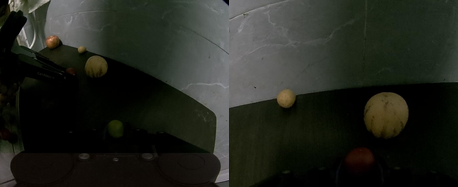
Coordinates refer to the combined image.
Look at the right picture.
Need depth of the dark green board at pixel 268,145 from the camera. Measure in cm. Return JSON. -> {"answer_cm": 19}
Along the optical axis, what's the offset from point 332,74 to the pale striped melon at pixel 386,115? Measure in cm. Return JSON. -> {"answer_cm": -8}
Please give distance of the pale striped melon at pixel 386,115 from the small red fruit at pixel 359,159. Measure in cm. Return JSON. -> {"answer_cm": 5}
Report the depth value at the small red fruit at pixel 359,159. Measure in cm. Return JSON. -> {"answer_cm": 13}
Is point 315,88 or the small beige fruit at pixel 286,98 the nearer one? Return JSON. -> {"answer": "small beige fruit at pixel 286,98"}
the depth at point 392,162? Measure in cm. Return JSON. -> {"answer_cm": 16}
